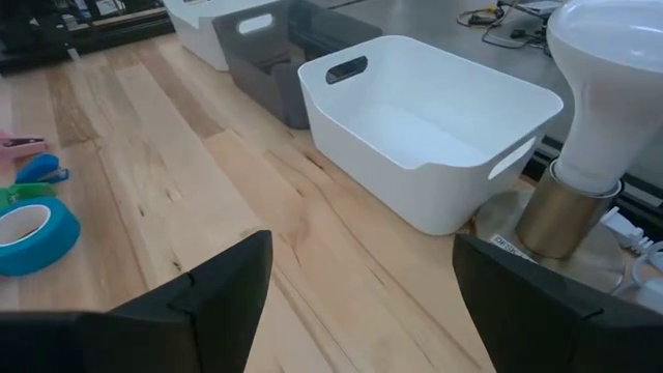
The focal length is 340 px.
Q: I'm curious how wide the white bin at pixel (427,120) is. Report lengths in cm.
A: 21 centimeters
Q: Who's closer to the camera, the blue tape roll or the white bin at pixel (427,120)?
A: the blue tape roll
